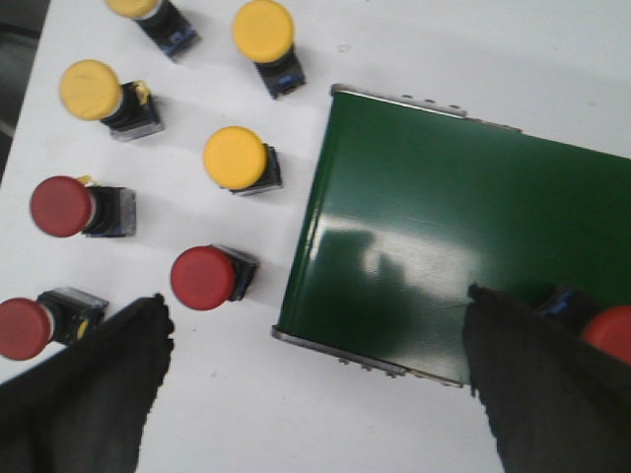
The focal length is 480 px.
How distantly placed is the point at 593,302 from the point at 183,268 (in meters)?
0.227

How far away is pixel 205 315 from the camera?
359 mm

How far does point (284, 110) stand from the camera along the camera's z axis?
0.363 m

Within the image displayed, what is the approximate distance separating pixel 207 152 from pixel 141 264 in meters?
0.125

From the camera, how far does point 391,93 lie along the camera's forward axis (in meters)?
0.358

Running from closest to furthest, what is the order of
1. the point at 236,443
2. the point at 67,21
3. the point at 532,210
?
the point at 532,210 < the point at 236,443 < the point at 67,21

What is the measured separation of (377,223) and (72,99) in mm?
199

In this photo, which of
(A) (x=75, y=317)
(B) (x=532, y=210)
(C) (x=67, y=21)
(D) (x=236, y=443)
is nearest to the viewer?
(B) (x=532, y=210)

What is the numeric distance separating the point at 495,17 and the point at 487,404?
1.070 feet

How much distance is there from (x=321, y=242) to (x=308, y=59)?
154 millimetres

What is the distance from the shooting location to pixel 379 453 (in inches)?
13.56

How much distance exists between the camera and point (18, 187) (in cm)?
37.4

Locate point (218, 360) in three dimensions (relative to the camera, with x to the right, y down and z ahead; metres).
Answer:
(-0.072, 0.107, 0.356)

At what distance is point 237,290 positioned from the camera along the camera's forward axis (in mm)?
322

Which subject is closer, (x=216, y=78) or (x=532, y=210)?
(x=532, y=210)

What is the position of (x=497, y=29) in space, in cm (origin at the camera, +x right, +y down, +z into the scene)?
(13.2, -13.5, 35.5)

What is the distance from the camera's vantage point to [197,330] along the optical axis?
0.358 m

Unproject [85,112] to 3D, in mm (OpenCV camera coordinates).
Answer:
(-140, -62, 295)

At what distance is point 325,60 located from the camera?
0.363 meters

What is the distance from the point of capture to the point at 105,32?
377 mm

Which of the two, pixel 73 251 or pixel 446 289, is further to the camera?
pixel 73 251

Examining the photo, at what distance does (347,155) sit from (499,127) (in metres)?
0.089

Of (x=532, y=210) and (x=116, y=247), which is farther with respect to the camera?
(x=116, y=247)
